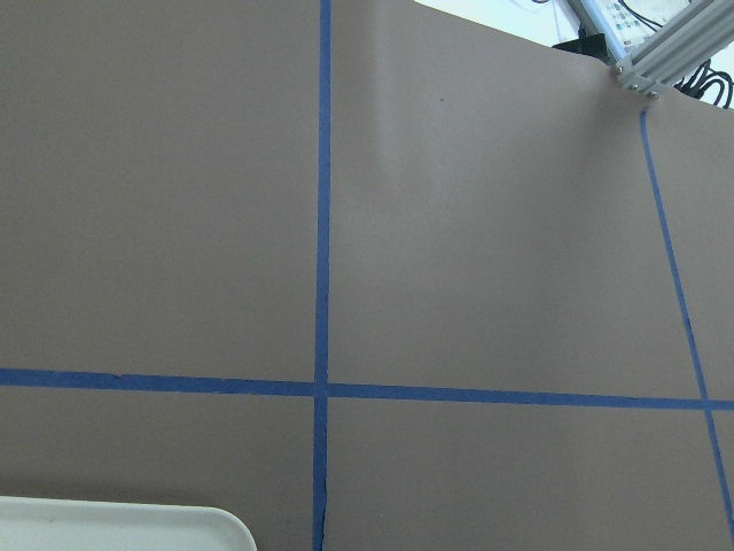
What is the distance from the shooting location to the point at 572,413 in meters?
0.460

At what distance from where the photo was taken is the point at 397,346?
41.4 cm

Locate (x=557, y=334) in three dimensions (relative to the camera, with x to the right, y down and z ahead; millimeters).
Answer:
(172, 51, 481)

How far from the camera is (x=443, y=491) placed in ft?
1.283

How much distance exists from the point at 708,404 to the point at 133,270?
1.768ft

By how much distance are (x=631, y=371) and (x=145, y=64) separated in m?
0.497

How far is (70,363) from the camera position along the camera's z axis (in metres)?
0.325

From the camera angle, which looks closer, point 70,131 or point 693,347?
point 70,131

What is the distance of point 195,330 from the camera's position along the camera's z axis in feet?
1.180

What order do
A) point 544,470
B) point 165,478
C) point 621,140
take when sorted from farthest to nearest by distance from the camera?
point 621,140 → point 544,470 → point 165,478

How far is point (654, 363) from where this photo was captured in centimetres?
51.7

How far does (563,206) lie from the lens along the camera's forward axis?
53.6cm

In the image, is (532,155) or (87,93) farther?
(532,155)

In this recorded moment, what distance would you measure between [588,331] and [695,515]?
0.188 m

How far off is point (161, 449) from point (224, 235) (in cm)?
15.1

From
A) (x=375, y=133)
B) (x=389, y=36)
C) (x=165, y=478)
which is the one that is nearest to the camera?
(x=165, y=478)

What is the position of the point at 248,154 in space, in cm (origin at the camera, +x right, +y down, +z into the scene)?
(-9.3, -9.7, 41.7)

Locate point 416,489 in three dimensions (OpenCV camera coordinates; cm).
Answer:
(3.5, 15.2, 38.4)

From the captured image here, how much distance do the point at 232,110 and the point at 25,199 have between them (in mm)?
161

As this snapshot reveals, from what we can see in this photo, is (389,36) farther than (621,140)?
No

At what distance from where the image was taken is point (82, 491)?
1.005 ft

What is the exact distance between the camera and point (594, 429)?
463mm

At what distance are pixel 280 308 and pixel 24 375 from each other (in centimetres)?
16.1
